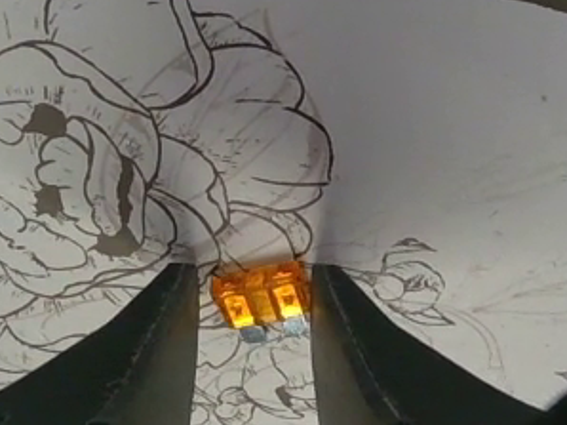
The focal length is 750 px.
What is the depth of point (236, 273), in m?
0.15
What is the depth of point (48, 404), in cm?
7.8
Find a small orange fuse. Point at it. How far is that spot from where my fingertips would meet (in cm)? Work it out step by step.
Where the fingertips would meet: pixel (228, 277), depth ≈ 15.0 cm
Small orange fuse: pixel (269, 294), depth ≈ 15.1 cm
Ahead = object depth - fingertip depth = 15.1 - 15.0 = 0.1 cm
Right of the fingertips ≈ 0.8 cm
Down from the fingertips ≈ 0.4 cm
Total distance = sqrt(ahead^2 + right^2 + down^2) = sqrt(0.1^2 + 0.8^2 + 0.4^2) = 0.9 cm
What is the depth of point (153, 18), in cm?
12.3
